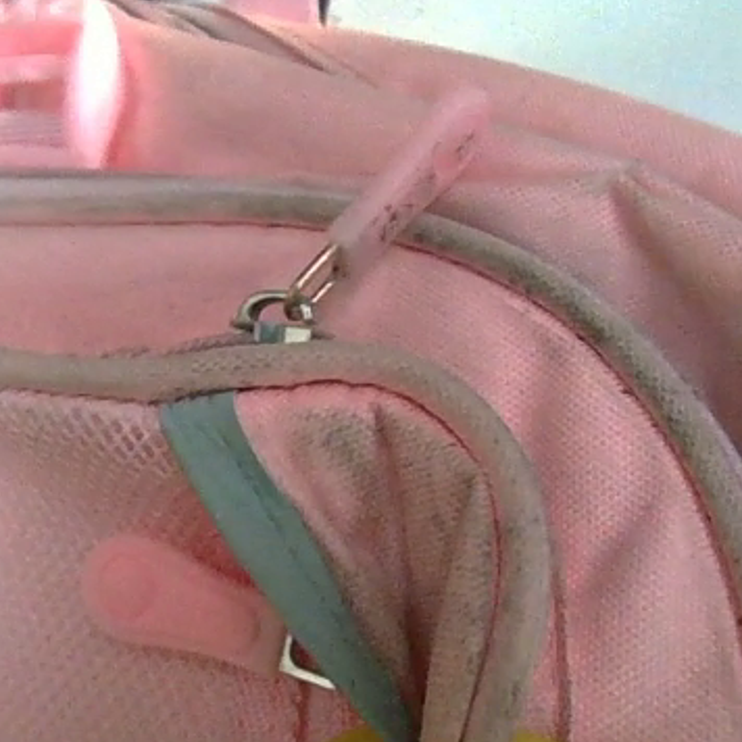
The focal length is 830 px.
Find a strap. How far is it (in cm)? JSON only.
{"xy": [257, 517], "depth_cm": 9.3}
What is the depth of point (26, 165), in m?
0.144
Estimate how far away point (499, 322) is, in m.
0.104
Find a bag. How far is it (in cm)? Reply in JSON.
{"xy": [622, 440], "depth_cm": 9.5}
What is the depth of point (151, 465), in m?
0.099
